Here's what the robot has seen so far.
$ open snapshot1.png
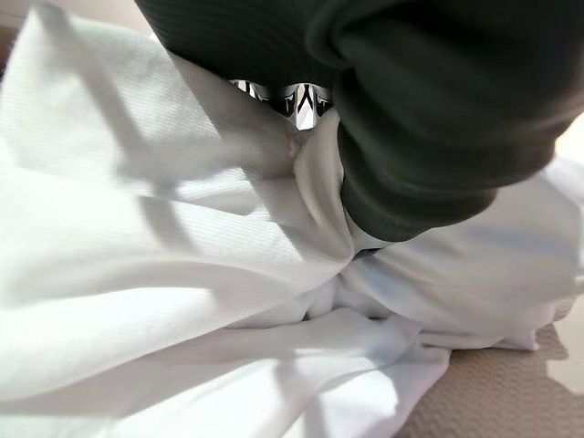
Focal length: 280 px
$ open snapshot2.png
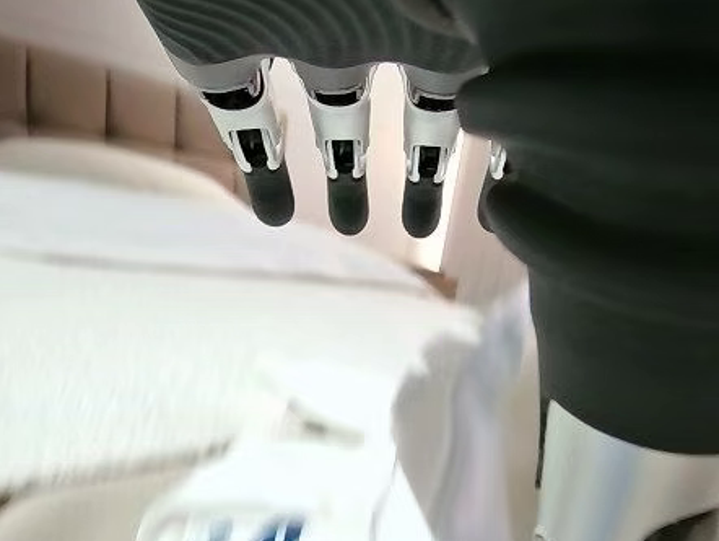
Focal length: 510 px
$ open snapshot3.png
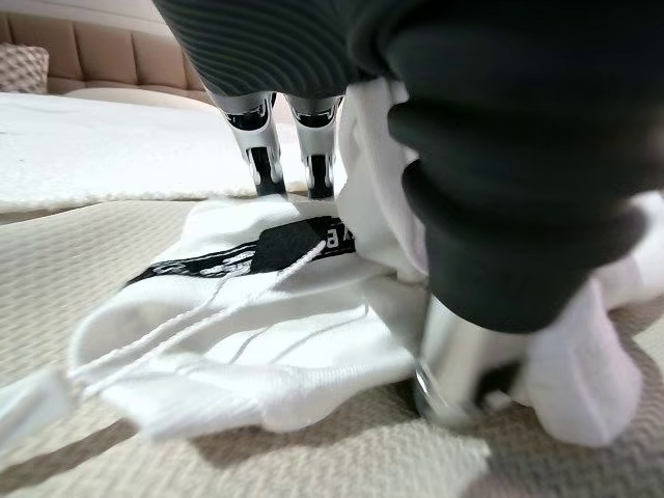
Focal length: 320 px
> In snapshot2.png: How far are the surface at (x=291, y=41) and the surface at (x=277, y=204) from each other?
approx. 9.0 centimetres
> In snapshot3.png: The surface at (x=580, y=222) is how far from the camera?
approx. 5.3 centimetres
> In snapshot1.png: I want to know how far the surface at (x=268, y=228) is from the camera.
approx. 7.4 centimetres
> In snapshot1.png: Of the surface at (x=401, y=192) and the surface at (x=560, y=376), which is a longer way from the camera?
the surface at (x=560, y=376)
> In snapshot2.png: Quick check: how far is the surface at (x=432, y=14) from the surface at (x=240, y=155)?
approx. 10.4 centimetres
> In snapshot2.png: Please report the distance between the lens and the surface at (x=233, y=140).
approx. 15.3 centimetres
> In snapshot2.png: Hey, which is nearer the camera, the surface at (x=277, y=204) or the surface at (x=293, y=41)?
the surface at (x=293, y=41)
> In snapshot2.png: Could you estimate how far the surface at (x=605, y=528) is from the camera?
approx. 6.7 centimetres
